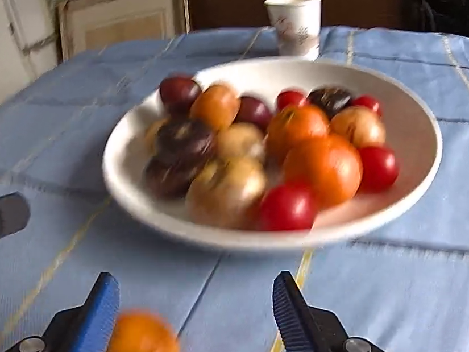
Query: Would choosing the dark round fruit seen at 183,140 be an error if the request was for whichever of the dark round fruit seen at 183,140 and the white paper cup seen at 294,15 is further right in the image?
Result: yes
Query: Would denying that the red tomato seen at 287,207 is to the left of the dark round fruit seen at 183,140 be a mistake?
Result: no
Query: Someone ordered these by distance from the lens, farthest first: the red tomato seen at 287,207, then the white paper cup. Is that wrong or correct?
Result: wrong
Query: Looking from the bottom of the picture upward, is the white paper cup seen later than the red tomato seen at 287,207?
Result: yes
